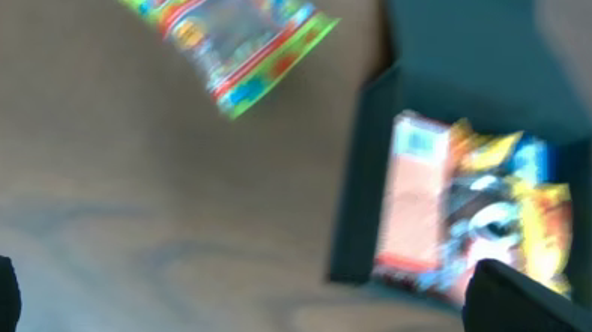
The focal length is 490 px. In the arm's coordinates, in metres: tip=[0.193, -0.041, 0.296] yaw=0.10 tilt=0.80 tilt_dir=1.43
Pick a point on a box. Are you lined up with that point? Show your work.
Box: at (477, 72)
Where the gripper would land, going straight down: (141, 273)
Offset right in the image: about 0.272 m
Offset up in the image: about 0.168 m
Image right, in the arm's axes = (cos(yaw), sin(yaw)) = (cos(0.10), sin(0.10)) = (0.995, 0.100)
Image up, in the arm's axes = (-sin(yaw), cos(yaw)) = (-0.100, 0.995)
Move = offset right * image right + offset up * image up = 0.272 * (0.995, 0.100) + 0.168 * (-0.100, 0.995) = (0.254, 0.194) m
New position = tip + move = (0.193, -0.041) + (0.254, 0.194) = (0.447, 0.153) m
Length of the move = sqrt(0.254^2 + 0.194^2) = 0.320 m
Lined up (within 0.02 m)? 0.320 >= 0.02, so no
